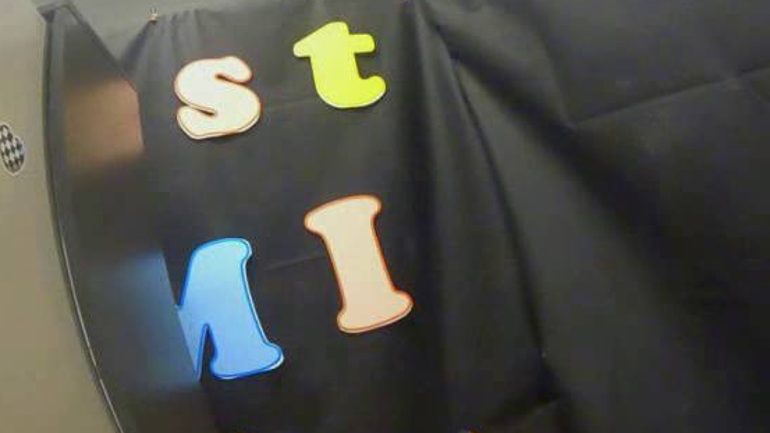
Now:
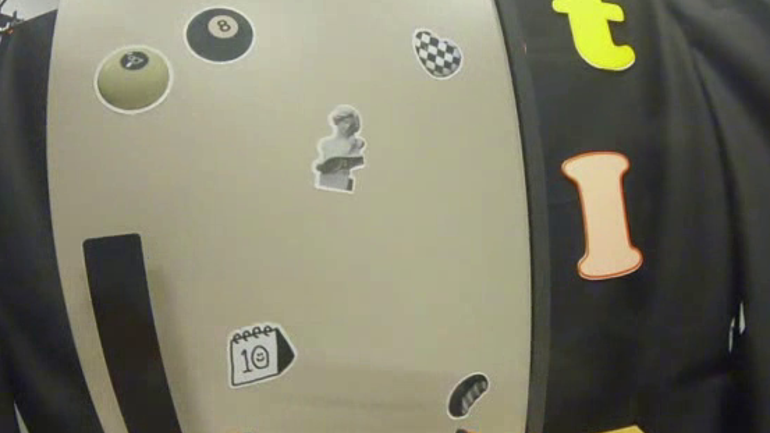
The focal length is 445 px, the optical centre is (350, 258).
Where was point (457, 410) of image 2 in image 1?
out of view
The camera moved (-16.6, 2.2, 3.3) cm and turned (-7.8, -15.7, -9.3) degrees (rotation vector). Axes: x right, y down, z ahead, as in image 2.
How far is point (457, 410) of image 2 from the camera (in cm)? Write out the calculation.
Match in image 1: out of view, so can't triangulate
Estimated depth ≈ 34.7 cm
